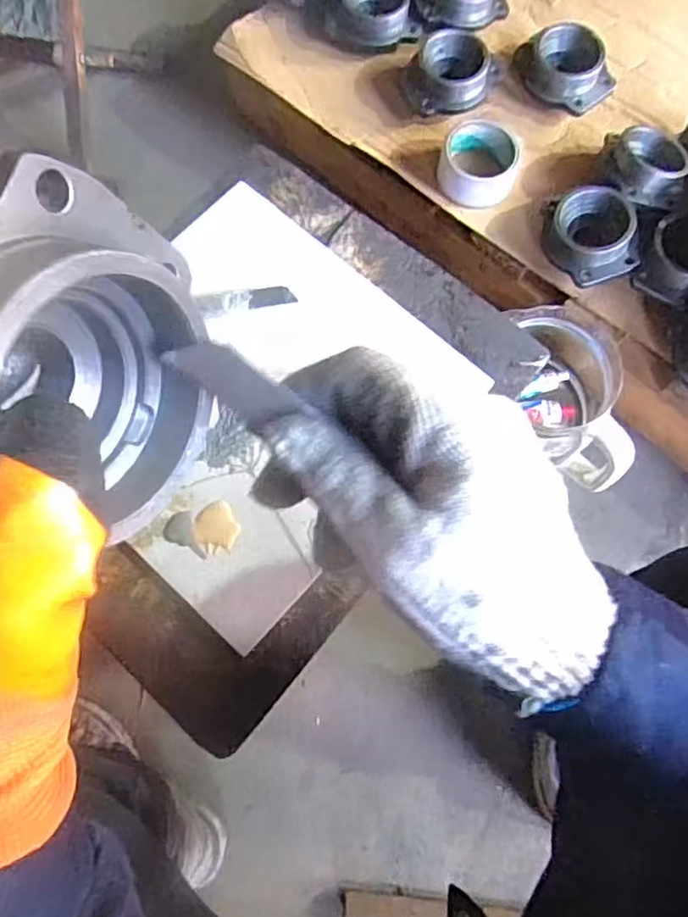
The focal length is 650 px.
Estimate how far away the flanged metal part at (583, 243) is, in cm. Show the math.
Endpoints: (589, 184), (589, 287)
True size ~ 11.7 cm
Size in the image = 287 - 184 = 103 px
Distance from the camera = focal length * true size / size in the image = 650 * 11.7 / 103 = 73.8 cm
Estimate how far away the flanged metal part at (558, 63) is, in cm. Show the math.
Endpoints: (535, 32), (592, 108)
True size ~ 11.9 cm
Size in the image = sqrt((592 - 535)**2 + (108 - 32)**2) = 95 px
Distance from the camera = focal length * true size / size in the image = 650 * 11.9 / 95 = 81.4 cm
